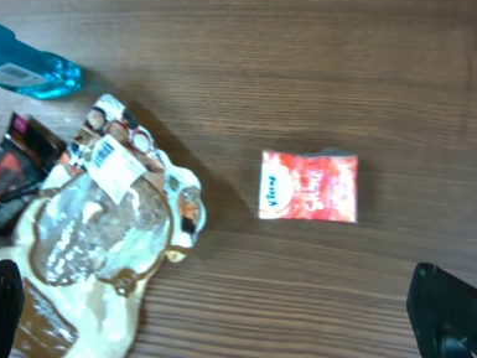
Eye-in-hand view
Operator: Roughly how long would you say the small packet seen at [309, 182] is? Tell me briefly.
Robot: Roughly 2.8 inches at its longest.
Operator: Say the depth of the white label seen at [115, 170]. Answer in a sentence.
Robot: It's about 12.9 inches away.
Operator: How wide does the small packet seen at [309, 182] measure? Answer in a sentence.
Robot: I'd estimate 1.9 inches.
Operator: Estimate how far from the lens the small packet seen at [309, 182] is. Tell me briefly.
Robot: Looks like 11.9 inches.
